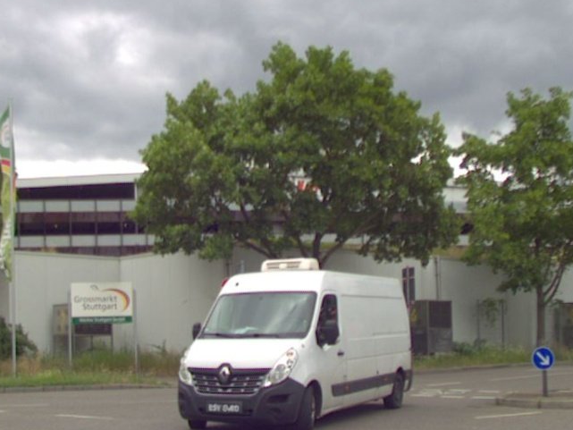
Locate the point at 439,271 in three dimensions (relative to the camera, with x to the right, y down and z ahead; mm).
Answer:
(6326, 2363, 38226)

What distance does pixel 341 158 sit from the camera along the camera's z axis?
30.2 meters

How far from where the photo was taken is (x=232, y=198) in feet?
87.8

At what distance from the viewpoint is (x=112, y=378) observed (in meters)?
23.6

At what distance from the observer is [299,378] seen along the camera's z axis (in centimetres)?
1235

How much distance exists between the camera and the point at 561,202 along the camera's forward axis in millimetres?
37459

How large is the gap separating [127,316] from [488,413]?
16.5m

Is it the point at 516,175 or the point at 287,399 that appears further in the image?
the point at 516,175

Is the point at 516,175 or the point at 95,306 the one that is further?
the point at 516,175

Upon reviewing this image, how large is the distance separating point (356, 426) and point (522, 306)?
100 feet

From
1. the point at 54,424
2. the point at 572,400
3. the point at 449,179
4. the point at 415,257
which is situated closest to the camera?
the point at 54,424

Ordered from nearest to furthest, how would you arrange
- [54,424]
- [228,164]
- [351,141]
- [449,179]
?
[54,424]
[228,164]
[351,141]
[449,179]

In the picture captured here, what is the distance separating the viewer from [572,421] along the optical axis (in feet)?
44.4

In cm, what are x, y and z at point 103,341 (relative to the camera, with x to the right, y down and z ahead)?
(-644, 429, 3065)

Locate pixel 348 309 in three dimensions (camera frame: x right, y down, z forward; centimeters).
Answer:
(97, 148, 1433)

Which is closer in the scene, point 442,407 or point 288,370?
point 288,370

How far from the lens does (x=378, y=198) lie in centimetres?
3138

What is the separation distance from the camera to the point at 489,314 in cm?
3979

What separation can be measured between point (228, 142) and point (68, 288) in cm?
967

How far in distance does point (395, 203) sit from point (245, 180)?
7067mm

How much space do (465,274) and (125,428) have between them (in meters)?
28.8

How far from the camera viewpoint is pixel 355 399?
14270 mm

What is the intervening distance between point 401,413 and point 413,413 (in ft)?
0.62
